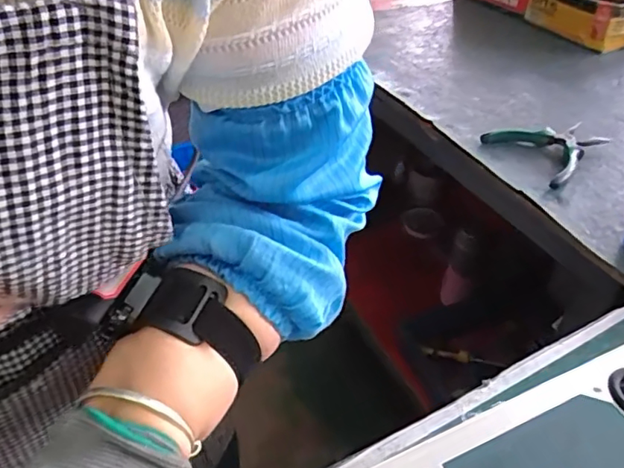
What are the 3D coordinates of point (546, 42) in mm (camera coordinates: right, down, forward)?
(408, -332, 899)

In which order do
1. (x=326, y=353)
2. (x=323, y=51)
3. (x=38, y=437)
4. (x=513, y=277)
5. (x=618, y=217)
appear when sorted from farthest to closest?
(x=326, y=353), (x=513, y=277), (x=618, y=217), (x=38, y=437), (x=323, y=51)

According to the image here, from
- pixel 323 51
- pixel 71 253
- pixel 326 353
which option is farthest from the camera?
pixel 326 353

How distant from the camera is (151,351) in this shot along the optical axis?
0.899 ft

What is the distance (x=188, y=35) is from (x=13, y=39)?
0.231 feet

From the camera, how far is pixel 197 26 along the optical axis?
21.3cm

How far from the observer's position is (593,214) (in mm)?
539

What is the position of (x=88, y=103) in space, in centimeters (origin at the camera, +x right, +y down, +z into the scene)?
(-7.5, -4.4, 18.5)

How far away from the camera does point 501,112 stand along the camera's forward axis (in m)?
0.715

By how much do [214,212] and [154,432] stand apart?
0.115m

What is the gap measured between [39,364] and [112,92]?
0.619ft

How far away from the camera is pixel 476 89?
75.9cm

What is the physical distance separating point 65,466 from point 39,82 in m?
0.161

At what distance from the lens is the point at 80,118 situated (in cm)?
18.6

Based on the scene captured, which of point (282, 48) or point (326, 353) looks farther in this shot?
point (326, 353)

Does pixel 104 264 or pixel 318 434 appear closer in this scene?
pixel 104 264

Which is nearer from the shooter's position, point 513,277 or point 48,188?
point 48,188

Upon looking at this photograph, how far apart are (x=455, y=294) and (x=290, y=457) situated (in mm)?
529

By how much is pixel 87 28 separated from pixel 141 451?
0.581 feet

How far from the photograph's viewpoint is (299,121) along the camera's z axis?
276 mm

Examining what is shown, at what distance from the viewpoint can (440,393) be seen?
2.984 feet

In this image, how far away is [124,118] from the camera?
194mm

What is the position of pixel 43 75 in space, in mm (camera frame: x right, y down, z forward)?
(-84, -50, 172)
